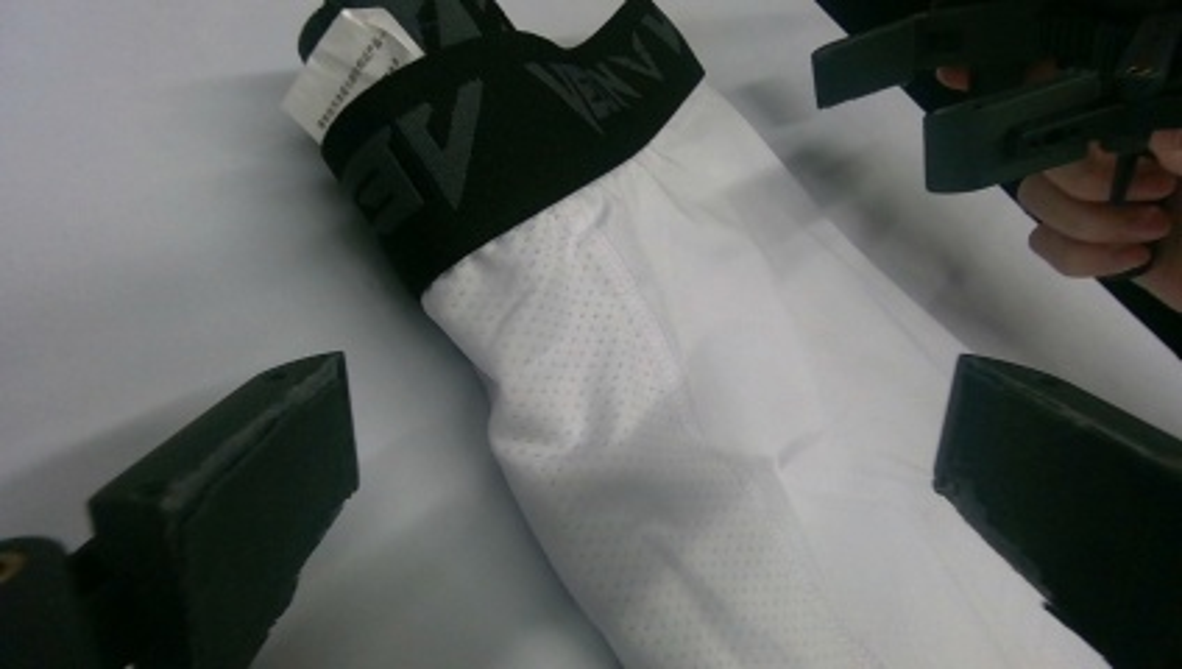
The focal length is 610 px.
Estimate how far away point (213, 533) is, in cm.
5.6
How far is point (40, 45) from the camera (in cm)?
12.8
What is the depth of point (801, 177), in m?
0.26
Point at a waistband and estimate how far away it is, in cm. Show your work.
Pixel: (505, 126)
Edges: (464, 39), (565, 192)
Apparent size = √((565 - 464)² + (192 - 39)²) = 183 px
True size ≈ 3.6 cm
Depth = focal length × true size / apparent size = 610 × 3.6 / 183 = 12.0 cm
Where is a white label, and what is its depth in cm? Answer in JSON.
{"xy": [344, 62], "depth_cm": 11.6}
